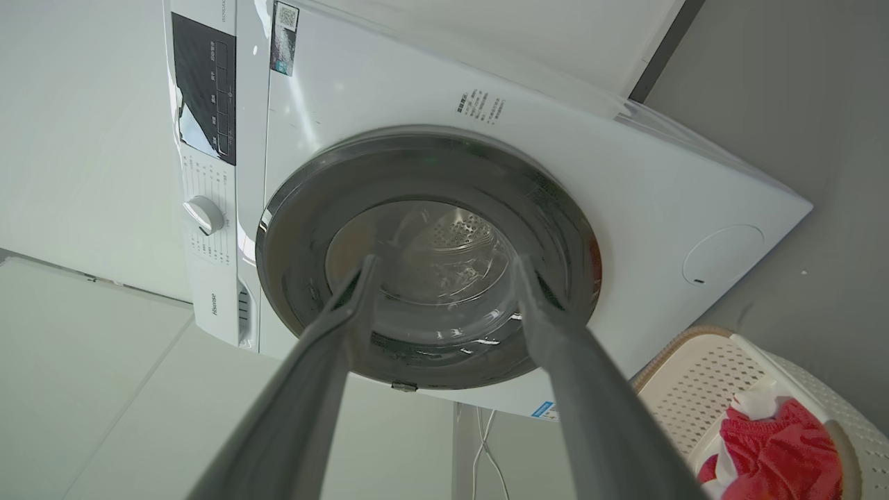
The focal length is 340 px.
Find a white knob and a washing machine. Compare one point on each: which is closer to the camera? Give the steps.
White knob: at (202, 209), depth ≈ 48.7 cm
Washing machine: at (365, 148), depth ≈ 36.5 cm
Depths: 36.5 < 48.7
Closer: washing machine
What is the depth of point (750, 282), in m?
0.520
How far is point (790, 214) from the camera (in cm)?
44.2
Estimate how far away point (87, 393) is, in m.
1.088
